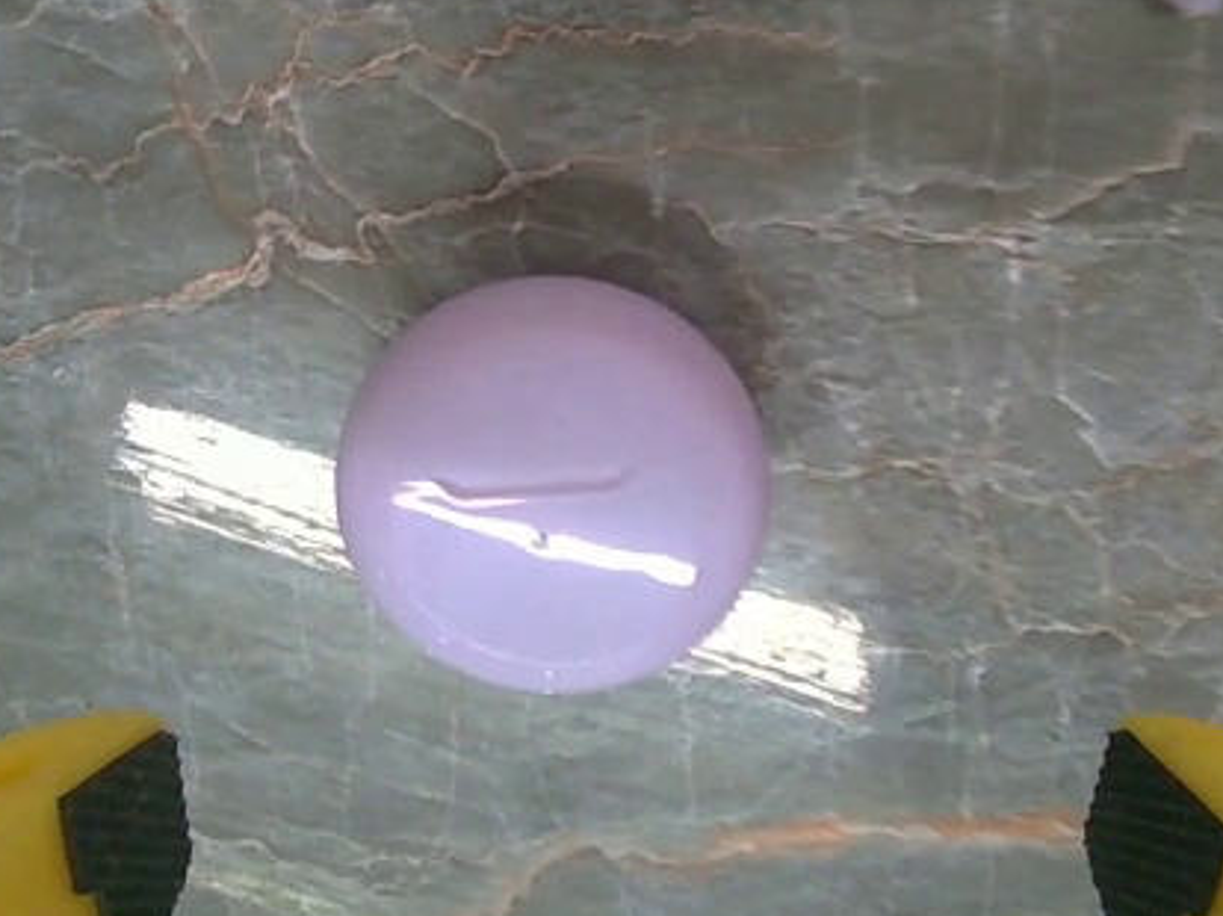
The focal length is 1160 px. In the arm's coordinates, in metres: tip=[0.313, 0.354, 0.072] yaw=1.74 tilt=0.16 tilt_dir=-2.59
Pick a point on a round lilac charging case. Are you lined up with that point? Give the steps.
Round lilac charging case: pixel (553, 483)
Where the gripper would land: (654, 562)
Gap right in the image ≈ -0.011 m
Gap up in the image ≈ 0.009 m
Image right, in the arm's axes = (cos(yaw), sin(yaw)) = (cos(1.74), sin(1.74)) = (-0.168, 0.986)
Image up, in the arm's axes = (-sin(yaw), cos(yaw)) = (-0.986, -0.168)
Move = gap right * image right + gap up * image up = -0.011 * (-0.168, 0.986) + 0.009 * (-0.986, -0.168) = (-0.007, -0.012) m
New position = tip + move = (0.313, 0.354) + (-0.007, -0.012) = (0.306, 0.342) m
Length of the move = sqrt((-0.007)^2 + (-0.012)^2) = 0.014 m
Lined up (within 0.02 m)? 0.014 < 0.02, so yes
